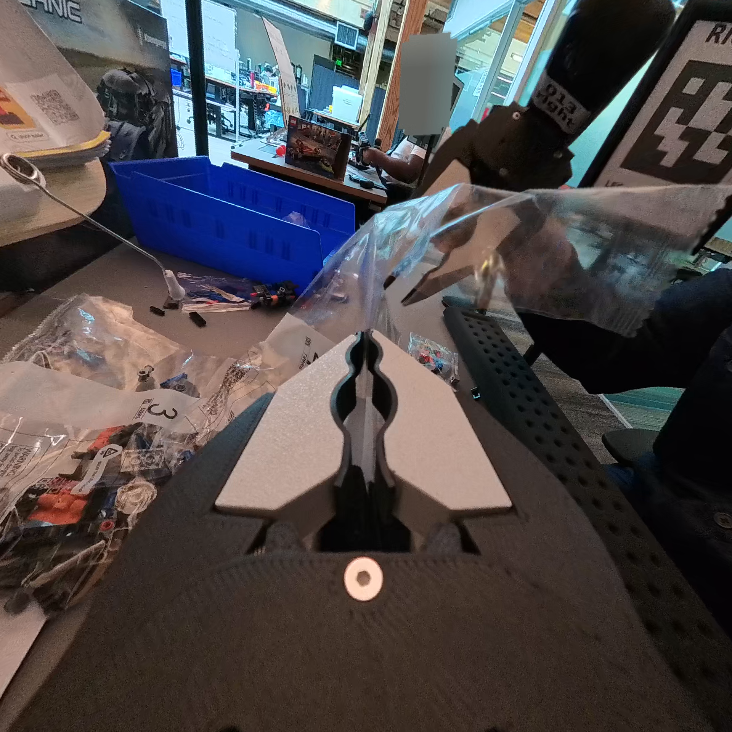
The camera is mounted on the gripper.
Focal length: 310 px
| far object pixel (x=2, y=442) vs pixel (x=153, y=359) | Pixel (x=153, y=359). |
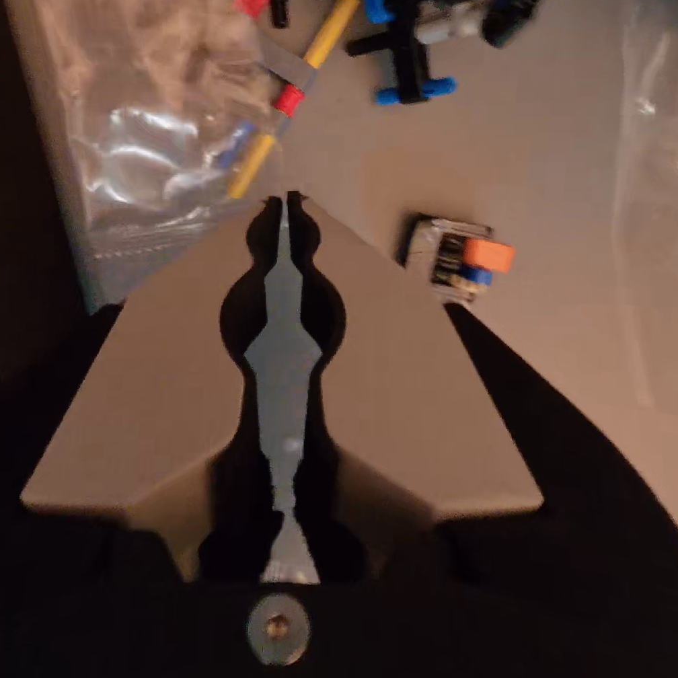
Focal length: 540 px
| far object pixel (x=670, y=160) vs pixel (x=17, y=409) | Pixel (x=670, y=160). |
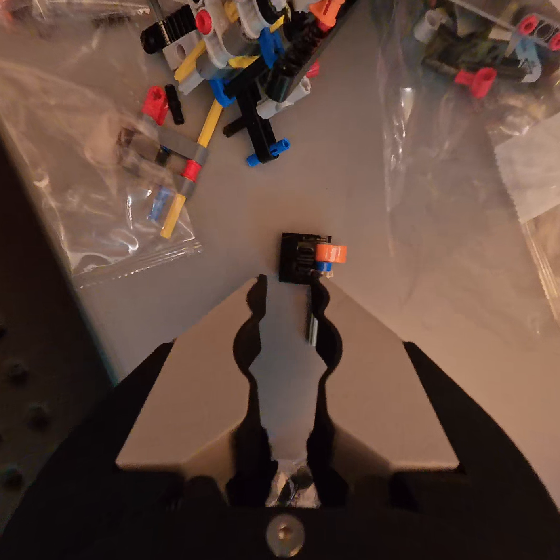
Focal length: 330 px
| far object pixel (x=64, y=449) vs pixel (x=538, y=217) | Pixel (x=538, y=217). |
